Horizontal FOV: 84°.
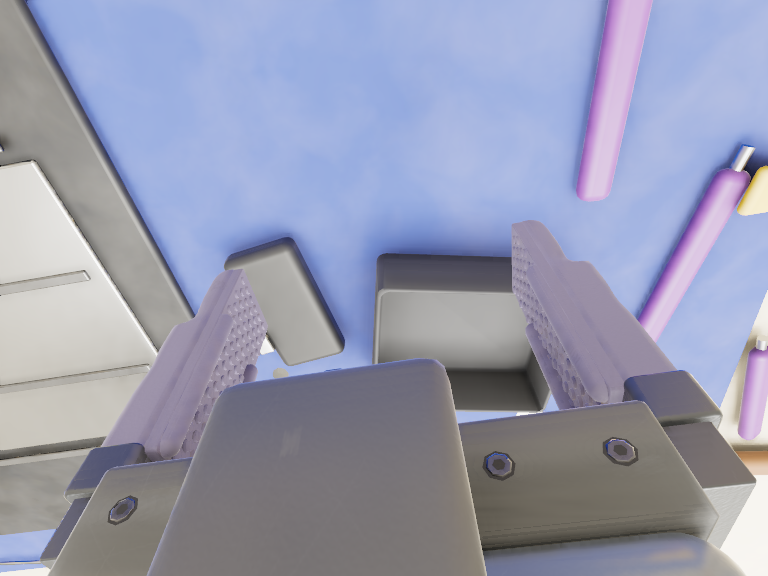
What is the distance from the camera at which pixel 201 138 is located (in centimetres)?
24.8

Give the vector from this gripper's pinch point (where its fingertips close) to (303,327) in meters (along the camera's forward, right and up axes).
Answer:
(0.147, -0.056, -0.032)

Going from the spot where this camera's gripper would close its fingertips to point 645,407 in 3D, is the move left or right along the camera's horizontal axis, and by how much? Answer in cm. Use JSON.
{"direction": "right", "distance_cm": 4.3}

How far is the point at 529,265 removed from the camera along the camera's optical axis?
5.10 inches

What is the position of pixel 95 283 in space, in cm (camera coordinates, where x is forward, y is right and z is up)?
(28.8, -19.3, 0.3)

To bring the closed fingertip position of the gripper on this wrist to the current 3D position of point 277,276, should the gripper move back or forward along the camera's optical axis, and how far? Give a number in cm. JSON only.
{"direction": "forward", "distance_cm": 12.2}

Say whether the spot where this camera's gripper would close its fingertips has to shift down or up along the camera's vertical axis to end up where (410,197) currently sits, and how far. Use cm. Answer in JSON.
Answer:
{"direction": "up", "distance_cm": 5.3}

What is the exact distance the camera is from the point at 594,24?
220mm

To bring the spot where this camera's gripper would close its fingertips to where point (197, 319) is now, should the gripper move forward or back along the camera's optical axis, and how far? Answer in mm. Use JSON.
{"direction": "back", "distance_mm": 28}

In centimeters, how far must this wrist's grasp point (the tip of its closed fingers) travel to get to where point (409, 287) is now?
10.1

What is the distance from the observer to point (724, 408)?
40.5cm

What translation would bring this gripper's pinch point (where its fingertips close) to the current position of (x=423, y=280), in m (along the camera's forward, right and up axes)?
(0.106, 0.026, 0.001)

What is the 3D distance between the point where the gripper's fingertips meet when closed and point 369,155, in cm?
12.3

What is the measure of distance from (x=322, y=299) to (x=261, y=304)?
41 mm

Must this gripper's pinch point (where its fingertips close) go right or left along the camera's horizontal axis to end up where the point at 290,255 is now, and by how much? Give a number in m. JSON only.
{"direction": "left", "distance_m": 0.058}

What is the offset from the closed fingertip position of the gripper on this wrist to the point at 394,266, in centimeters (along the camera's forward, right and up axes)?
(11.8, 0.8, 1.0)

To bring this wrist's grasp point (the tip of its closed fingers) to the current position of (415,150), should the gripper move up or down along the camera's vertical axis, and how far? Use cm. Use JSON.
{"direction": "up", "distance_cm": 7.8}

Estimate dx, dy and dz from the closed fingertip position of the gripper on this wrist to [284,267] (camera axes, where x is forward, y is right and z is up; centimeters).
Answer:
(11.9, -6.3, 1.0)

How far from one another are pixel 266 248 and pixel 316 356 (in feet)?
0.306

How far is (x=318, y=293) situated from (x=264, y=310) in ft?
0.128
